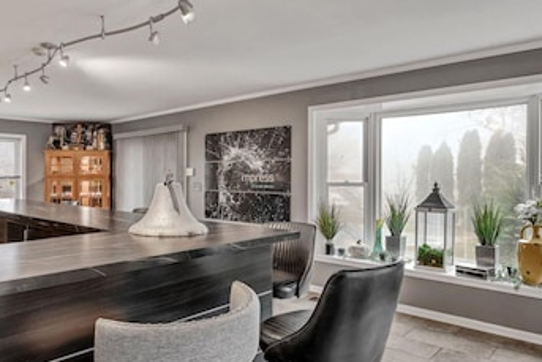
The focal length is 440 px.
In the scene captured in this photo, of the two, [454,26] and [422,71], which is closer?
[454,26]

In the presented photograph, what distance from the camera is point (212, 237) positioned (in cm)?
207

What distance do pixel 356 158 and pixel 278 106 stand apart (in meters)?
1.10

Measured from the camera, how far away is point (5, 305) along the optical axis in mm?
1278

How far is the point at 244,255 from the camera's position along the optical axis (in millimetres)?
2281

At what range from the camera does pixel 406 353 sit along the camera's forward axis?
3.55 metres

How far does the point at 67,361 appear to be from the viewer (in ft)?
4.79

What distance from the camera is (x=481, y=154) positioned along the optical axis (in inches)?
175

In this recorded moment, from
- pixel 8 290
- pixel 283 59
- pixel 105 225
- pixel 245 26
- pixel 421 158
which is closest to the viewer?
pixel 8 290

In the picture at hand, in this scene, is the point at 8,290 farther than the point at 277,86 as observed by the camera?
No

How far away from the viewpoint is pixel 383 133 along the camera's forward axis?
496 centimetres

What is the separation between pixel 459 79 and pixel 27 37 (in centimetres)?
358

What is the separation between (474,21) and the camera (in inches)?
126

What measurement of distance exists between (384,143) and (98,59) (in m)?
3.07

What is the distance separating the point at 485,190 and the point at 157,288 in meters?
3.58

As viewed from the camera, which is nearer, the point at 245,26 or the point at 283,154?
the point at 245,26

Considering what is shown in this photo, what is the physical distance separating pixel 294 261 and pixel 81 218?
1509mm

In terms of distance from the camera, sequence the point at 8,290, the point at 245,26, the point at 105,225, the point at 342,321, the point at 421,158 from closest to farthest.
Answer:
the point at 8,290
the point at 342,321
the point at 105,225
the point at 245,26
the point at 421,158

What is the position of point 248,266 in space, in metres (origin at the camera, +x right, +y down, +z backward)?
(-0.13, 0.45, -2.32)

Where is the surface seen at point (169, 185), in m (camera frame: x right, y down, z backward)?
(-0.53, 0.02, -2.18)

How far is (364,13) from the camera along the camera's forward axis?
9.66 ft

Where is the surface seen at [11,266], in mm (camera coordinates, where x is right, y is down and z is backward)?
(-842, 278, -1314)

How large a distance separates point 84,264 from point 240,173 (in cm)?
436
